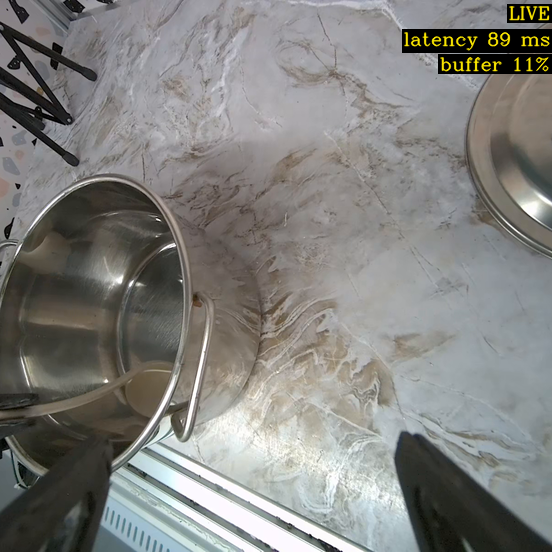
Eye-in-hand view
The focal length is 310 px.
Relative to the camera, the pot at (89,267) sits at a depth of 0.42 m.
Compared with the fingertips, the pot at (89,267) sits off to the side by 0.23 m to the left.
